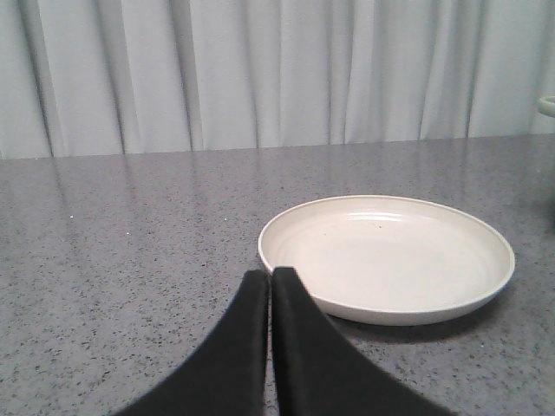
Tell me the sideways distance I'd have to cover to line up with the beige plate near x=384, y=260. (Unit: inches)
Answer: Right by 4.1 inches
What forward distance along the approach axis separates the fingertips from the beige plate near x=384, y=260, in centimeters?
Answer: 21.5 centimeters
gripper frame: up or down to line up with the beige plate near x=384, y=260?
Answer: Down
